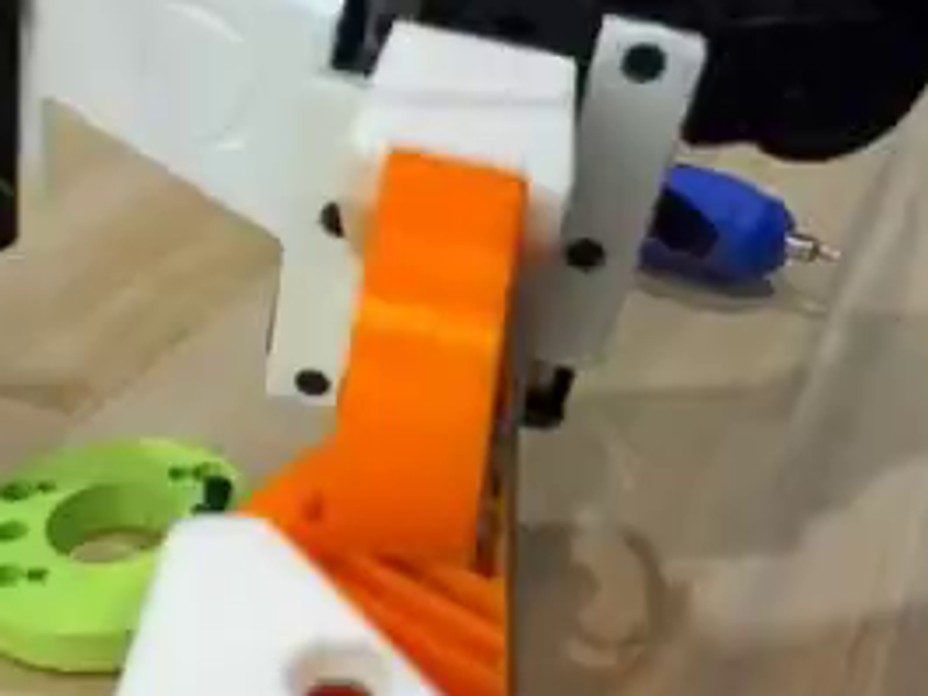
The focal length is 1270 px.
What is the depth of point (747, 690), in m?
0.366
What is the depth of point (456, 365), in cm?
15.3
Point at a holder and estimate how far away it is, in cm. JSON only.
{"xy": [26, 571], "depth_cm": 36.3}
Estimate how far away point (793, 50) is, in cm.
29.6
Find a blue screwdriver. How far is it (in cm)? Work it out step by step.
Location: (716, 225)
Edge pixels: (730, 284), (755, 185)
Span in pixels = √((755 - 730)² + (284 - 185)²) = 102 px
Actual span ≈ 4.2 cm
Depth = focal length · actual span / span in pixels = 1270 · 4.2 / 102 = 52.3 cm
